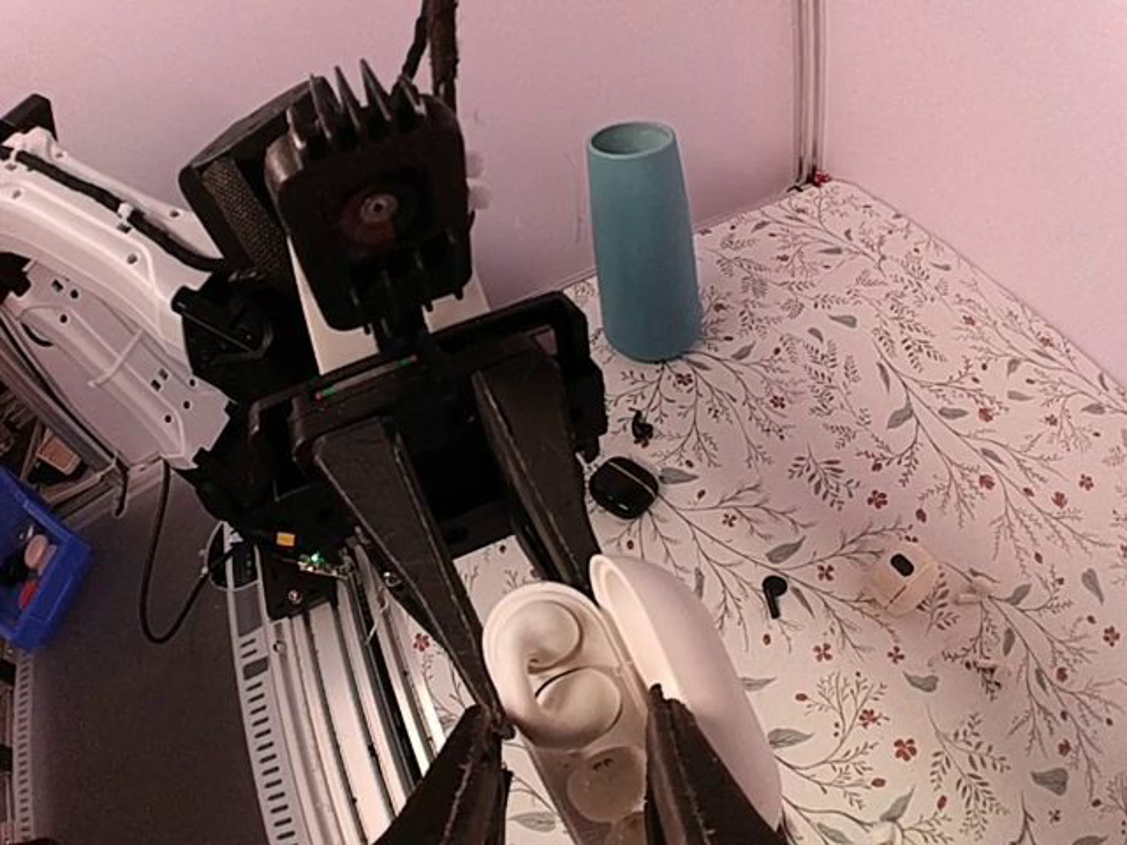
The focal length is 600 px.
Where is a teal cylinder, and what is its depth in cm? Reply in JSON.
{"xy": [640, 198], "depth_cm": 44.2}
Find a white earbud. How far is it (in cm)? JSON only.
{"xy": [566, 708], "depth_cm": 9.7}
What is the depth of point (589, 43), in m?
0.545
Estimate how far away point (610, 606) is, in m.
0.106
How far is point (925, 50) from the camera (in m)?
0.484
